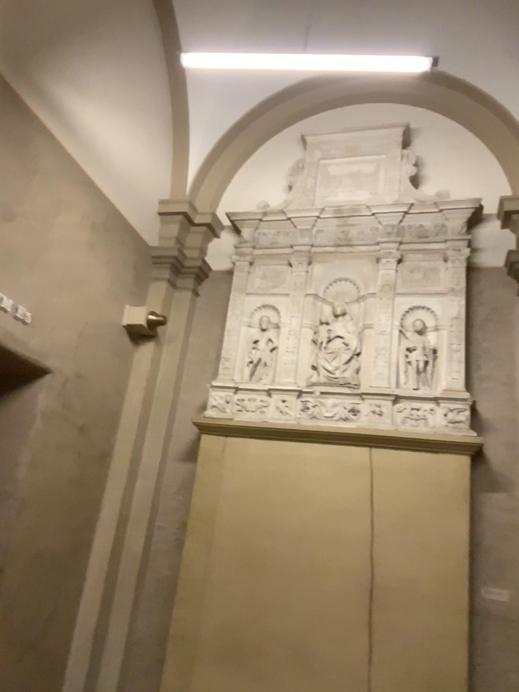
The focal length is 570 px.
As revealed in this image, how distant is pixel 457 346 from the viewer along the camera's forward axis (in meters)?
4.67

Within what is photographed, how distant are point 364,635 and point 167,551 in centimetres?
171

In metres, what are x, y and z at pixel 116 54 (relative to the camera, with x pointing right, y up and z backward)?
(-1.20, 2.42, -4.76)

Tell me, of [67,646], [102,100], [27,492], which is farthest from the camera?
[102,100]

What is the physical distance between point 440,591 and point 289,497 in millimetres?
1256

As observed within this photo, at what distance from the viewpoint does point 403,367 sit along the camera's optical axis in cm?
467

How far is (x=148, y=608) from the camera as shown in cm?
453

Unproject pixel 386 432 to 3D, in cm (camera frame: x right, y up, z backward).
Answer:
(97, -68, -438)

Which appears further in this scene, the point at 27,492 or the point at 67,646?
the point at 67,646

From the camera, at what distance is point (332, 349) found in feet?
16.0

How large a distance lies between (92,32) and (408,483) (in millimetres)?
4213

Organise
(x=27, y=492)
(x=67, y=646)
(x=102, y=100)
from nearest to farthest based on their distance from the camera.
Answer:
(x=27, y=492) < (x=67, y=646) < (x=102, y=100)

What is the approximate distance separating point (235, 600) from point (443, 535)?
1.61 metres

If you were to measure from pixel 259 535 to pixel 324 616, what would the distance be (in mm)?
741

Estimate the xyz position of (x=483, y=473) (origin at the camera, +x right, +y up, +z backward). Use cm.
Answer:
(166, -96, -425)

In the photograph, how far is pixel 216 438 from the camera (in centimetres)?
479

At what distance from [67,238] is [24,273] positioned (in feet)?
1.79

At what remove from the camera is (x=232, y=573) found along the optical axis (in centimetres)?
438

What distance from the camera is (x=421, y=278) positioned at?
4.94 meters

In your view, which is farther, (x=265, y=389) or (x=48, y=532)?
(x=265, y=389)

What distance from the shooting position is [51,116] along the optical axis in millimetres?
3990

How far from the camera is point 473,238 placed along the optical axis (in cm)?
478
